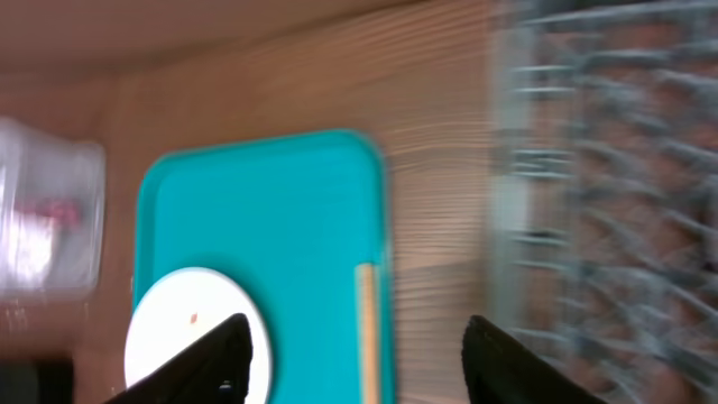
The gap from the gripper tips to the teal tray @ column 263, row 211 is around 312 millimetres.
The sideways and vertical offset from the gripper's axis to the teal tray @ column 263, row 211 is 101 millimetres left and 101 millimetres down.
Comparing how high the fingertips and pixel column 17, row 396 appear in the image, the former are higher.
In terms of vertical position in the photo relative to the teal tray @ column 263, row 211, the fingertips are further down.
